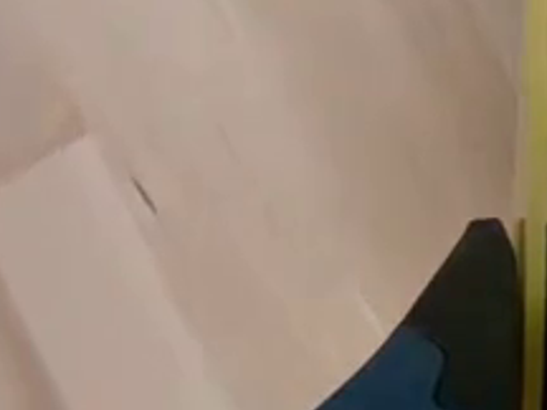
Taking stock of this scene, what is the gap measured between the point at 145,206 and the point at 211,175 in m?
0.018

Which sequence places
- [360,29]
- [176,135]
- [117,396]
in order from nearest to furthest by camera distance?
[360,29]
[176,135]
[117,396]

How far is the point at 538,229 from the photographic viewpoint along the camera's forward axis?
0.311 feet

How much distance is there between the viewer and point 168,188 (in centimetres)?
19.4

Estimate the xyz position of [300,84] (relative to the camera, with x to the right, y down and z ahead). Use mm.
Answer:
(6, -26, 176)

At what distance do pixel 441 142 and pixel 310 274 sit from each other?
42 millimetres

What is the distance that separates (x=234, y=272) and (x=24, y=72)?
0.068m

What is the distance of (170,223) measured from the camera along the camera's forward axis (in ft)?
0.642

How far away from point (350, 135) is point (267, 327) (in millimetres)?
49

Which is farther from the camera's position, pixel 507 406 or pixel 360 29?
pixel 360 29

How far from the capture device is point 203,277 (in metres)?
0.195

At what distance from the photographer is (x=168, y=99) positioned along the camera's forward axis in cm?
18.9

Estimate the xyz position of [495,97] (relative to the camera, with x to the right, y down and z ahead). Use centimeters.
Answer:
(4.5, -2.1, 16.0)

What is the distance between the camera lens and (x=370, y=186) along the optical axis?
0.175 meters

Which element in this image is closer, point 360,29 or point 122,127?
point 360,29

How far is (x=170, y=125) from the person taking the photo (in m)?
0.190

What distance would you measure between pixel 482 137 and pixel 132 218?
0.273 feet

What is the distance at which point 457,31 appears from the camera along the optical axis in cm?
16.0

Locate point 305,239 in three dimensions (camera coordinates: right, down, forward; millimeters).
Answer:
(8, 7, 184)

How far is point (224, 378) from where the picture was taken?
0.653 feet

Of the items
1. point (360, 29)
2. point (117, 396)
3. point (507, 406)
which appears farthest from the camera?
point (117, 396)

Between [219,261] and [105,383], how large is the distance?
0.044 metres

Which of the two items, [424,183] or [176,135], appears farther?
[176,135]
